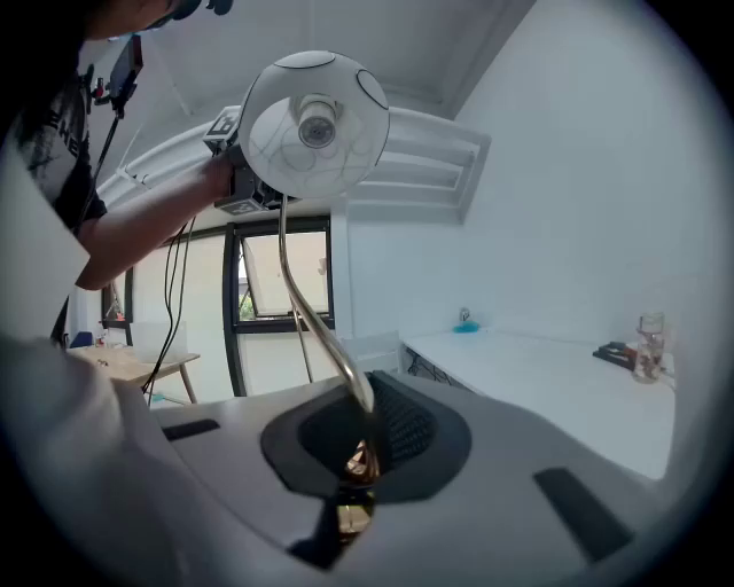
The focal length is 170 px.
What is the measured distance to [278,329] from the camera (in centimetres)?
109.1

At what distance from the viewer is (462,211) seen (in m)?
1.054

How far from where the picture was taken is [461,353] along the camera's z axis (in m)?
0.646

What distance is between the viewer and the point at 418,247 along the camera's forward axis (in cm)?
106.4

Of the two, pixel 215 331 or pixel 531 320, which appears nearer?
pixel 531 320

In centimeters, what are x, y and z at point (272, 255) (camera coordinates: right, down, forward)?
(-74.7, -27.4, 120.6)

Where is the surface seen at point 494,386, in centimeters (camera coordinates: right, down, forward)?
(33.0, 25.5, 36.9)

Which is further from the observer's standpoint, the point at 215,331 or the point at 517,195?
the point at 215,331

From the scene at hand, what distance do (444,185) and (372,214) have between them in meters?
0.616

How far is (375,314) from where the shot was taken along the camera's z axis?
1.005 meters

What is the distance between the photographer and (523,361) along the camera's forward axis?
0.453 meters

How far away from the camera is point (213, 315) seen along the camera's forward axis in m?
1.018

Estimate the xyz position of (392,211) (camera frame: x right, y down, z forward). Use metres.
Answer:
(0.142, -0.506, 1.043)

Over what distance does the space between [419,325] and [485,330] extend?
0.412 metres

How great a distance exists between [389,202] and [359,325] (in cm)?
78.9

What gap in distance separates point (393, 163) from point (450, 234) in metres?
0.598

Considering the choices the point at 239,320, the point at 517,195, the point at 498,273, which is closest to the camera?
the point at 517,195

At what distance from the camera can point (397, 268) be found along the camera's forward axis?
1036mm

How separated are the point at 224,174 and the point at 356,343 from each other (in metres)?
0.841

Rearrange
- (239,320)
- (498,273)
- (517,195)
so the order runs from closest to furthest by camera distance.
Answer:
(517,195), (498,273), (239,320)

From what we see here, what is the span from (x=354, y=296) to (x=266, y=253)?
801mm

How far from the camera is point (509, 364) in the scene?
0.469m

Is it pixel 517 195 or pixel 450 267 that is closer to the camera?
pixel 517 195
